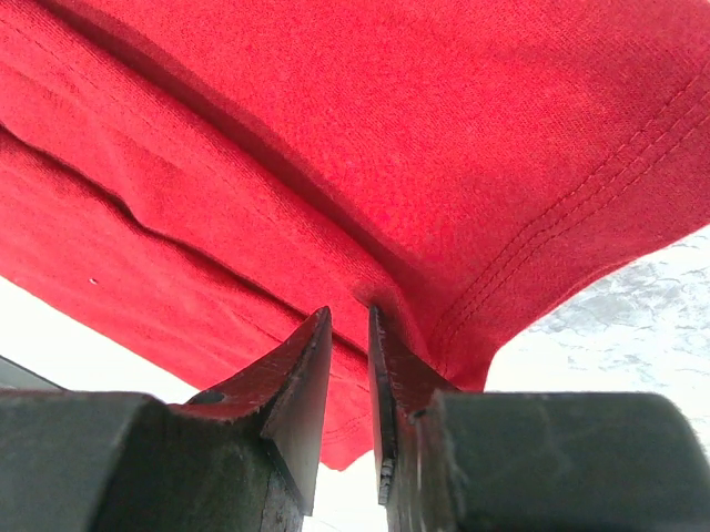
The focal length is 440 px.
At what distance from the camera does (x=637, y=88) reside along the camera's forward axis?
90 millimetres

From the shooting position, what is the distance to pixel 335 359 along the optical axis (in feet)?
0.599

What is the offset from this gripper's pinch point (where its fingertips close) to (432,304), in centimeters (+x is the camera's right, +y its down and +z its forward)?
(2.9, -0.4, 0.4)

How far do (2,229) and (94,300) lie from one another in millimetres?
50

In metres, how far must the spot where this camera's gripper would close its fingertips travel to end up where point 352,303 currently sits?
0.014

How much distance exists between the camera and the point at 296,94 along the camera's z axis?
11.7cm

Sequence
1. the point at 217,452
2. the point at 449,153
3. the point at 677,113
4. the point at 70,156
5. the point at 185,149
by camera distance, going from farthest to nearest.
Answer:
the point at 70,156
the point at 185,149
the point at 449,153
the point at 677,113
the point at 217,452

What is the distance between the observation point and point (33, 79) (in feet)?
0.446

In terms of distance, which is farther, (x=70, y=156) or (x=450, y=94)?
(x=70, y=156)

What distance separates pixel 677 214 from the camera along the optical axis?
0.337ft

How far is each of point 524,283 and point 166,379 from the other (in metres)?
0.233

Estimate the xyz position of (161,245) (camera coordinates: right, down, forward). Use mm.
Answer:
(-79, -7, 171)

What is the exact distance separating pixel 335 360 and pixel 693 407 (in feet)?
0.440

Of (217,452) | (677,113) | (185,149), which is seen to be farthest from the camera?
(185,149)

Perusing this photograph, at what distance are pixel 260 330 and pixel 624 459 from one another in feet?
0.566

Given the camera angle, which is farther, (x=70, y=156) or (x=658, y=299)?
(x=70, y=156)

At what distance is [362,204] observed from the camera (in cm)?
13.5

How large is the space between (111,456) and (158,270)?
0.165m

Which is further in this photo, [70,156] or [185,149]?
[70,156]

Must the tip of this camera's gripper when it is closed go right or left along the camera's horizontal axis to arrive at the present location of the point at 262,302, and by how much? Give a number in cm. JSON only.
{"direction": "left", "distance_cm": 3.6}

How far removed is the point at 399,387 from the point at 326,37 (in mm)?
83

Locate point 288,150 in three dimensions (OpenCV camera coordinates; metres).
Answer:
(-0.022, -0.034, 0.129)

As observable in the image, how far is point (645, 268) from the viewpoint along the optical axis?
125mm

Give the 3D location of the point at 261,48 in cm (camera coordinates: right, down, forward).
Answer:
(-2.6, -5.5, 11.1)

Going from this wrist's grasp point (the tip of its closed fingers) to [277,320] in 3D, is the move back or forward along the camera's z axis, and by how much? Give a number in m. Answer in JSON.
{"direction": "forward", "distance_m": 0.031}

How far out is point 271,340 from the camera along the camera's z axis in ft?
0.632

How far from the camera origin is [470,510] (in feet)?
0.100
